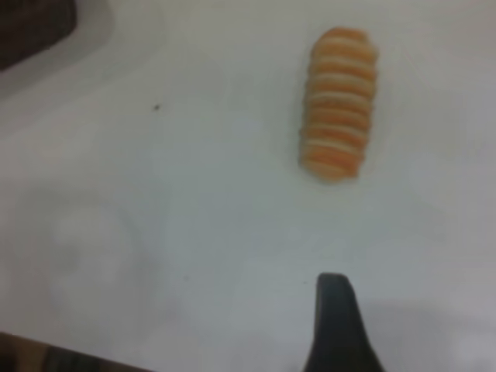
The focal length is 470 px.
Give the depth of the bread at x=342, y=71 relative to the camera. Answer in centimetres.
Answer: About 42.6 centimetres.
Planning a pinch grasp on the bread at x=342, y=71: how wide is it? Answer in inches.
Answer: roughly 2.4 inches
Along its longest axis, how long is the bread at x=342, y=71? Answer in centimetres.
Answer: Somewhere around 14.9 centimetres.
